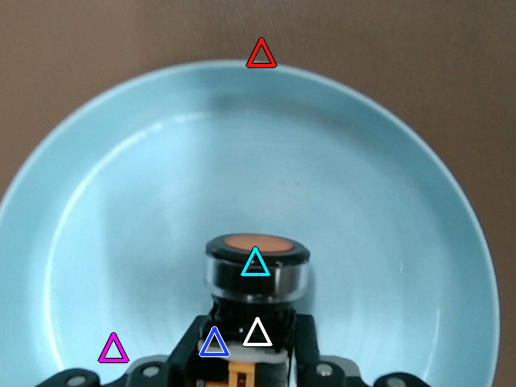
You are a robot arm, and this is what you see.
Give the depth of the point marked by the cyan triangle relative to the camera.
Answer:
126 millimeters.
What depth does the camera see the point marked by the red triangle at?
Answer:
157 millimeters.
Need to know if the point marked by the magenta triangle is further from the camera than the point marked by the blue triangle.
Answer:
Yes.
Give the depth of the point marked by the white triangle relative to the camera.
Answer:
128 millimeters.
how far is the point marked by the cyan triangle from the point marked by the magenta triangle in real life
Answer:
79 millimeters.
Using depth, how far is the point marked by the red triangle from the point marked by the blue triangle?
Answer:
104 millimeters.
